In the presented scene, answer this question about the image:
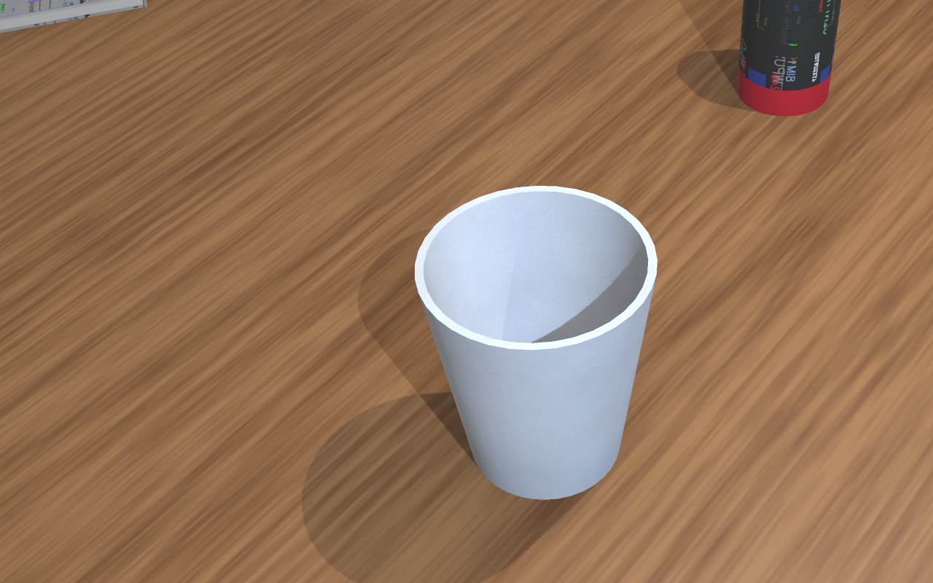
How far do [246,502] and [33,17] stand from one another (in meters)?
0.39

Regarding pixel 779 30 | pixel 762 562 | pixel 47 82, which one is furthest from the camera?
pixel 47 82

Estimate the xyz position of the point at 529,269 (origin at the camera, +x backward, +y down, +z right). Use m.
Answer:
(-0.481, -0.008, 0.023)

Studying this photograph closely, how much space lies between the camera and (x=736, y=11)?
2.309 ft

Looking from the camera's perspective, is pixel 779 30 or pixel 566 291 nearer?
pixel 566 291

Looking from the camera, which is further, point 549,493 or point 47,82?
point 47,82

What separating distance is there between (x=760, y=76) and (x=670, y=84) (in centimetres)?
5.2

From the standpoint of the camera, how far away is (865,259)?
556 mm

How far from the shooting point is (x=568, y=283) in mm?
482

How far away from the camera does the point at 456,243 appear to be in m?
0.46

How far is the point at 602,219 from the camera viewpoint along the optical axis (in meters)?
0.46

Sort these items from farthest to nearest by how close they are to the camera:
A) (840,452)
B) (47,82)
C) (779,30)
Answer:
(47,82)
(779,30)
(840,452)

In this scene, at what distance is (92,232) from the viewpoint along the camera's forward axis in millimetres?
611

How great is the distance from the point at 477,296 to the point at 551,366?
7.3 centimetres

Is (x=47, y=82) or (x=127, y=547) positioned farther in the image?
(x=47, y=82)

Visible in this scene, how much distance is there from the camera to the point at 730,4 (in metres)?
0.71

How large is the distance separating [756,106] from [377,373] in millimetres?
241

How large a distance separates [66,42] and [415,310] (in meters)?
0.31

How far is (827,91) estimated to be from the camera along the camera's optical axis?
63.7 centimetres

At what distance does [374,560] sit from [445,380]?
0.09 metres

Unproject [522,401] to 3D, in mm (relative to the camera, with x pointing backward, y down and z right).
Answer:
(-429, 36, 19)

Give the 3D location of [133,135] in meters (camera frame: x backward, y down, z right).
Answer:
(-0.665, -0.080, -0.170)

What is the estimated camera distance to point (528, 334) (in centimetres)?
49.9
